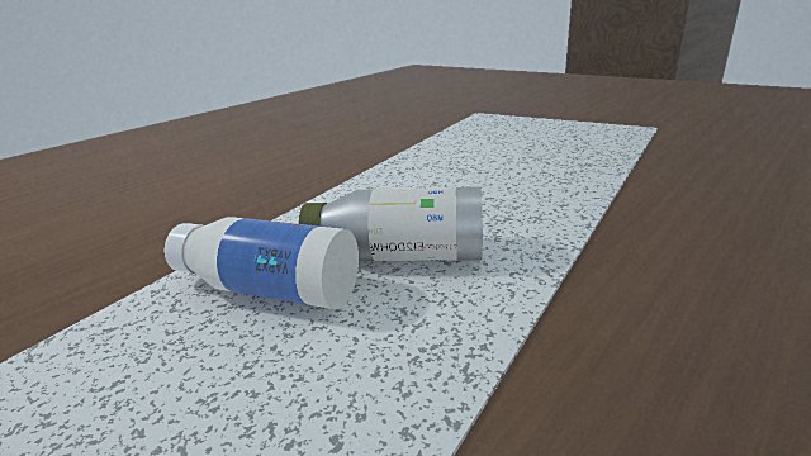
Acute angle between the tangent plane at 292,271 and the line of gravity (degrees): 22°
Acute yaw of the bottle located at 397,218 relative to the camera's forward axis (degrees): 82°
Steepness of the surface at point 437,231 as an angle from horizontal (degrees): 74°
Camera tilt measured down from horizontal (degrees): 27°
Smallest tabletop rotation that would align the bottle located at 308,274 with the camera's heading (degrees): 69°
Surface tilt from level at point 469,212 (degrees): 46°
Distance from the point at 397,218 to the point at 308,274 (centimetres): 6 cm
